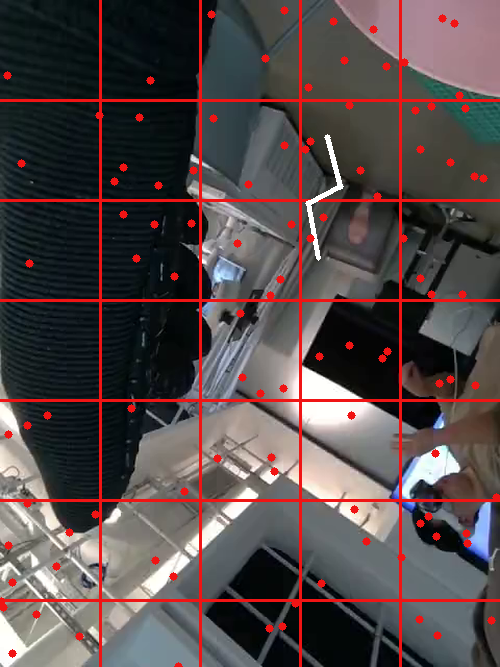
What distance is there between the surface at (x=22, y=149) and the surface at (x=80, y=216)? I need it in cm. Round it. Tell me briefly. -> Best guess: 1 cm.
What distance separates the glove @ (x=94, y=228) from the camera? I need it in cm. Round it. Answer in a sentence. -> I'd say 7 cm.
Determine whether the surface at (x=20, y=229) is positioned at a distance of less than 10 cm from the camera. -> yes
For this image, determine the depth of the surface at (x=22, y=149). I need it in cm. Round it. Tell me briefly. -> 6 cm or so.
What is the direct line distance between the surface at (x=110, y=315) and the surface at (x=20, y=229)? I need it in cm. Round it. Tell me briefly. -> Roughly 2 cm.
